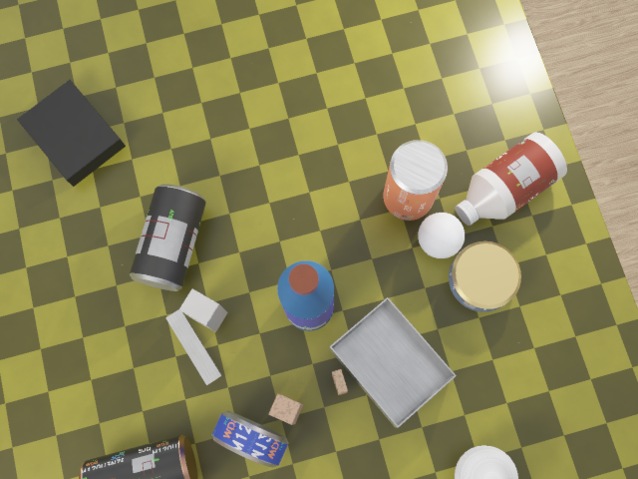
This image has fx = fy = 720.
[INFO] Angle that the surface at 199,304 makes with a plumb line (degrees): 90°
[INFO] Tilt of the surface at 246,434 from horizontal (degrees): 3°
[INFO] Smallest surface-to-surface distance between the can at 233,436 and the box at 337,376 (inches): 3 inches
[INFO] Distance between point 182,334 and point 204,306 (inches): 3 inches
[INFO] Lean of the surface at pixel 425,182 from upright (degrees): 90°
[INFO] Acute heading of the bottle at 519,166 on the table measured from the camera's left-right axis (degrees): 36°
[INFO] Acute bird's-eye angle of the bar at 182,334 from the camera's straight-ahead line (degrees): 29°
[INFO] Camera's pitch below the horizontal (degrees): 76°
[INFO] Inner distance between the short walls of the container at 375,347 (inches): 5 inches
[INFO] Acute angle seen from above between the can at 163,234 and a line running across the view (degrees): 77°
